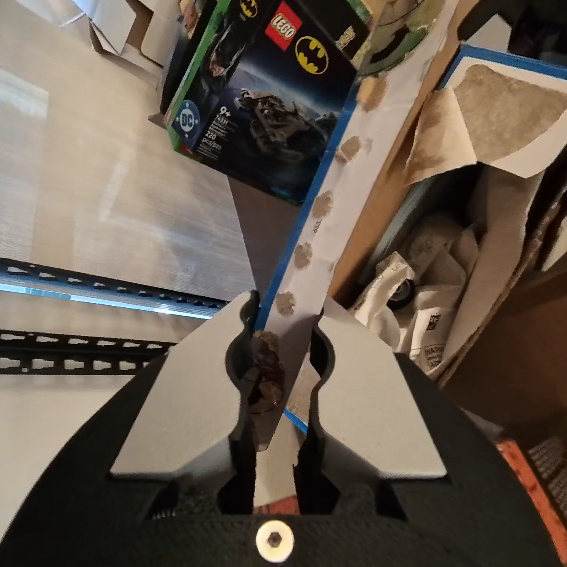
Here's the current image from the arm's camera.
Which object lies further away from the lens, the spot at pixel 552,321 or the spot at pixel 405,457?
spot at pixel 552,321

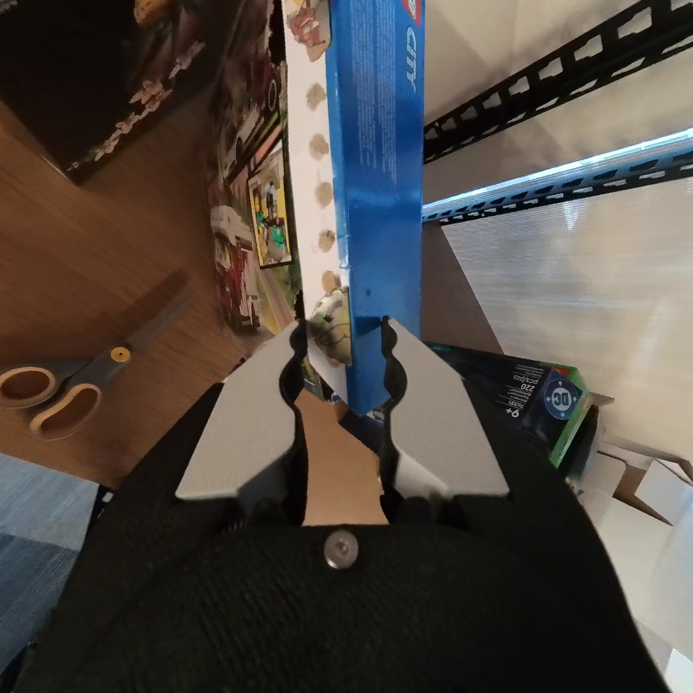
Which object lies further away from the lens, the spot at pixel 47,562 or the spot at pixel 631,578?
spot at pixel 47,562

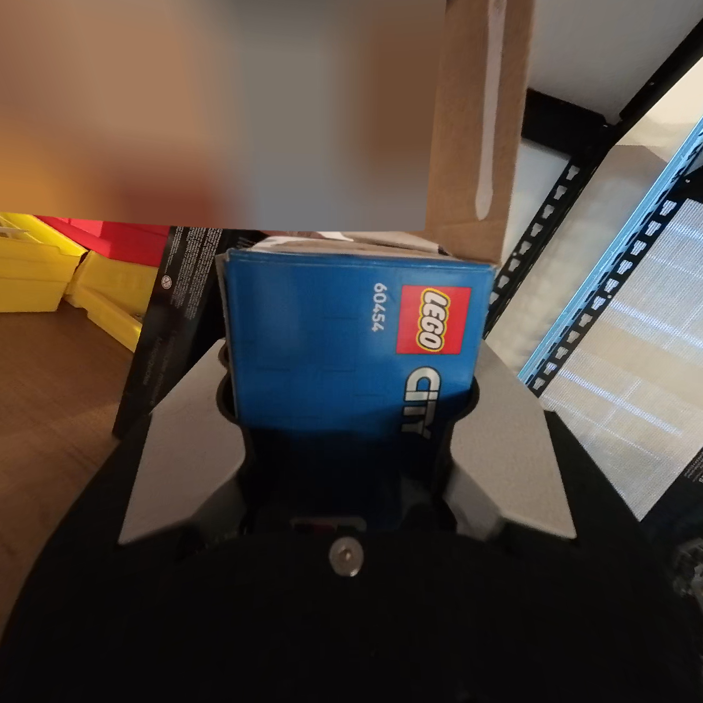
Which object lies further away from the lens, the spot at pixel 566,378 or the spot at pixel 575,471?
spot at pixel 566,378

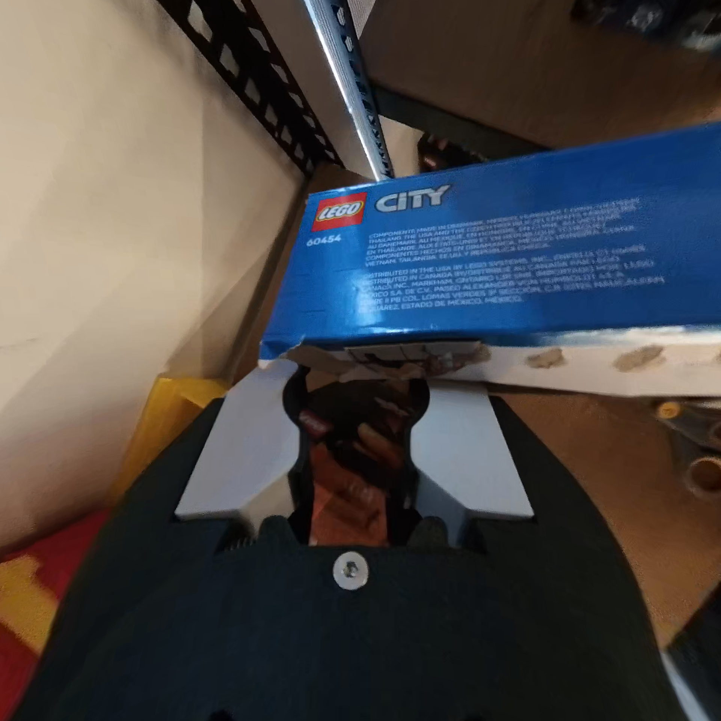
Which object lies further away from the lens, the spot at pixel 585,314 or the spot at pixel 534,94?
spot at pixel 534,94

